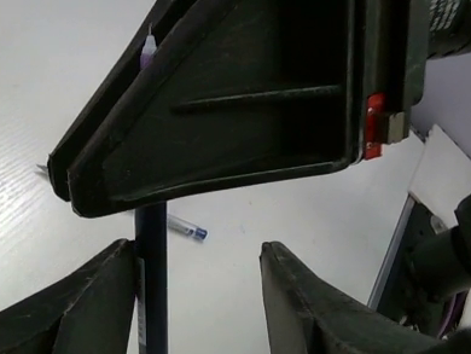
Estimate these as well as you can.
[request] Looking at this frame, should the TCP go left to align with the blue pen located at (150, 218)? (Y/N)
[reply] Y.
